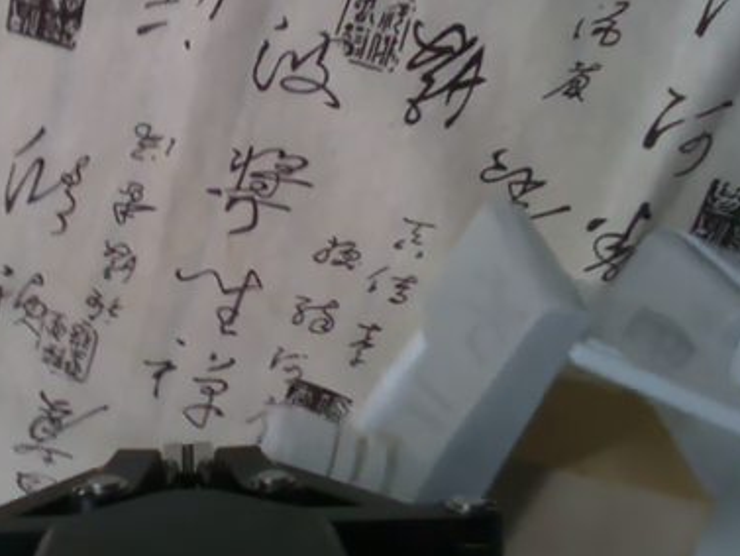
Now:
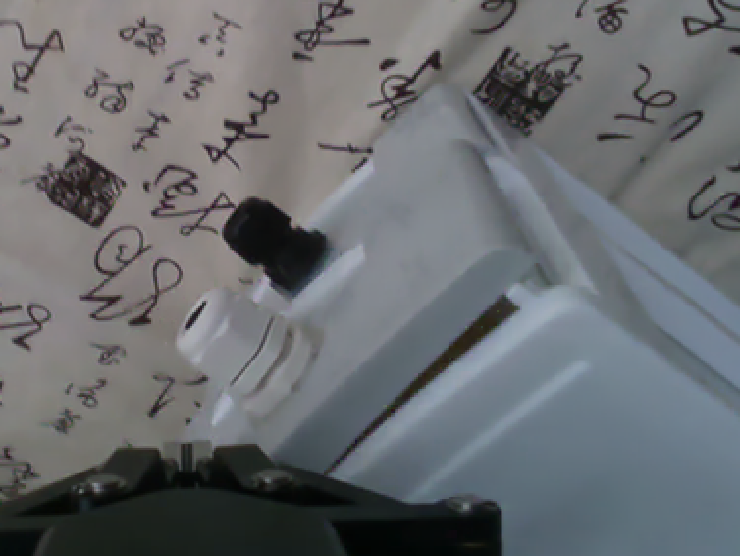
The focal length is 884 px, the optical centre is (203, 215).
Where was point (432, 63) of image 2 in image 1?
[643, 215]
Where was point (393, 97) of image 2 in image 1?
[610, 256]
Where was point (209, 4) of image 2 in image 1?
[396, 211]
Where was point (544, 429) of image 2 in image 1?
out of view
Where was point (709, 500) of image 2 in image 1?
out of view
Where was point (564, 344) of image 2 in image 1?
out of view
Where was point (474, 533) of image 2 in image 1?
on the gripper
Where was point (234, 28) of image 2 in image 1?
[427, 226]
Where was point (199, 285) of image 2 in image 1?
hidden
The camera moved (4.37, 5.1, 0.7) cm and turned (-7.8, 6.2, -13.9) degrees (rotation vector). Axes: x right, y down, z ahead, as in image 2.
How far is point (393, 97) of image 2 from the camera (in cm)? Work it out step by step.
In image 1: (610, 256)
Lens distortion: small
Corrected for the turn = (610, 256) rotated by (7.8, -6.2, 13.9) degrees = (492, 218)
Shift in y = 218 - 97 = 121 px
Pixels from centre = 218 - 215 = 3 px
Depth = (focal length * move down - pixels from centre * move ahead) / shift = (884 * 5.1 - 3 * 0.7) / 121 = (4508.4 - 2.1) / 121 = 4506.3 / 121 = 37.2 cm
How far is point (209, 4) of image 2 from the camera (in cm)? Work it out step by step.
In image 1: (396, 211)
Lens distortion: small
Corrected for the turn = (396, 211) rotated by (7.8, -6.2, 13.9) degrees = (309, 127)
Shift in y = 127 - 4 = 123 px
Pixels from centre = 127 - 215 = -88 px
Depth = (focal length * move down - pixels from centre * move ahead) / shift = (884 * 5.1 - (-88) * 0.7) / 123 = (4508.4 - (-61.6)) / 123 = 4570 / 123 = 37.2 cm
